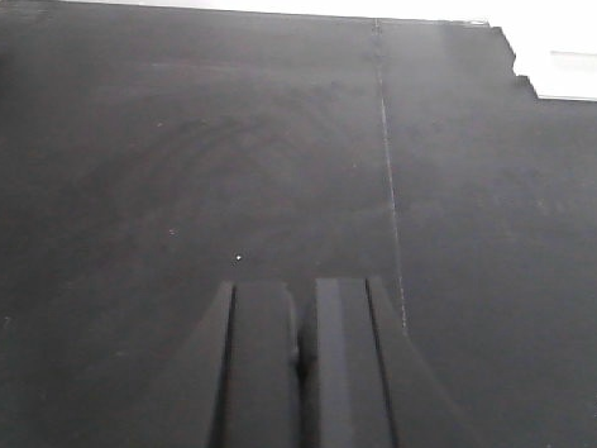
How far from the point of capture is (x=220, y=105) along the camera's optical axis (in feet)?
1.73

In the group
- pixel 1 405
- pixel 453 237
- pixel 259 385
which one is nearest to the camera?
pixel 259 385

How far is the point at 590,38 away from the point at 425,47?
0.582 ft

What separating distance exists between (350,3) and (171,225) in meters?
0.45

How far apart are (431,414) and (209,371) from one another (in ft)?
0.10

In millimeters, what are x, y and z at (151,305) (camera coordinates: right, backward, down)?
(-78, -336, 43)

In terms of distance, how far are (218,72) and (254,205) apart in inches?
8.69

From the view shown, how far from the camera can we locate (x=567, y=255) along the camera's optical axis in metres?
0.38

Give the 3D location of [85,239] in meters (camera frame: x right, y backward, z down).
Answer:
(-0.127, -0.378, 0.009)

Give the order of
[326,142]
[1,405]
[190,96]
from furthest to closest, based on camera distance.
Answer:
[190,96] > [326,142] > [1,405]

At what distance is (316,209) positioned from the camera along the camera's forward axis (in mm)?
411

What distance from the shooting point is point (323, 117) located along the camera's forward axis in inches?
20.35

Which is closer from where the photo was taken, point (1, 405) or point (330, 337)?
point (330, 337)

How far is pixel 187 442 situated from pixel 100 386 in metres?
0.24

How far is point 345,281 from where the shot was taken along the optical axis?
10.8 centimetres

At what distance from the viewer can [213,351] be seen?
9.3 cm

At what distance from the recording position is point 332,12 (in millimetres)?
732

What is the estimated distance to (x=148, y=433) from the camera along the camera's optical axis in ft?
0.25

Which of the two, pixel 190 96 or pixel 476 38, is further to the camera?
pixel 476 38

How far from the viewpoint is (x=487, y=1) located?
2.321 feet

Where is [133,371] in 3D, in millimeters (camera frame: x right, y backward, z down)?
(-77, -302, 69)

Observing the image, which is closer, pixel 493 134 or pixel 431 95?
pixel 493 134

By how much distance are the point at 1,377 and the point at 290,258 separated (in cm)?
15.8
